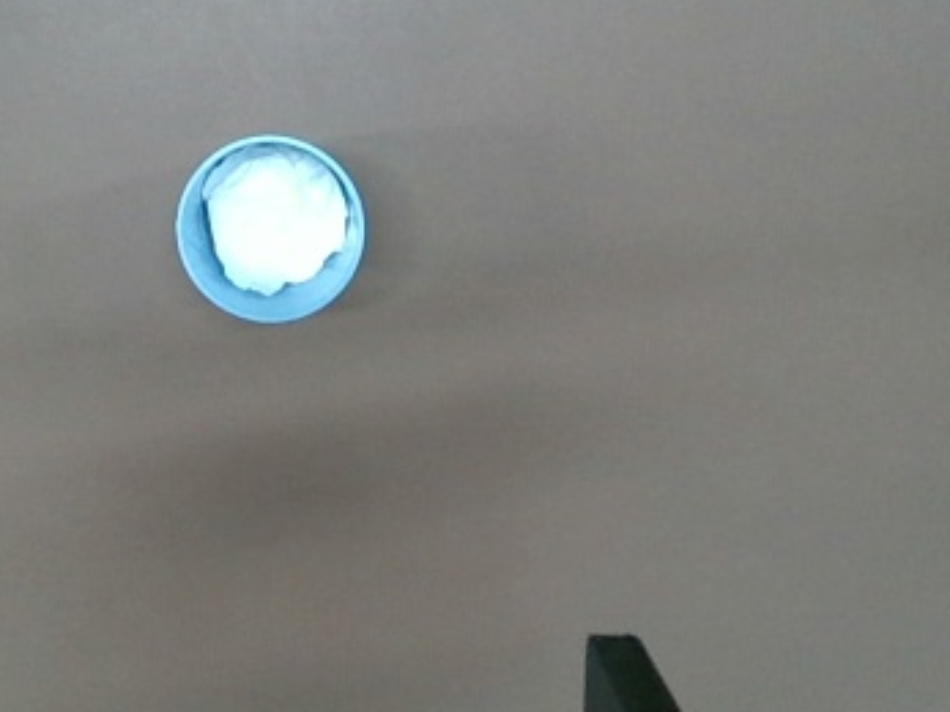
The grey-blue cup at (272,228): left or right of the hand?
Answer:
Left.
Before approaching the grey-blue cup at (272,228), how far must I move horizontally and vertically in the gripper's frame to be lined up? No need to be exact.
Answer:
Left 1 in, up 2 in.
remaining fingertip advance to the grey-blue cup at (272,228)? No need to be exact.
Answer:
14 in.
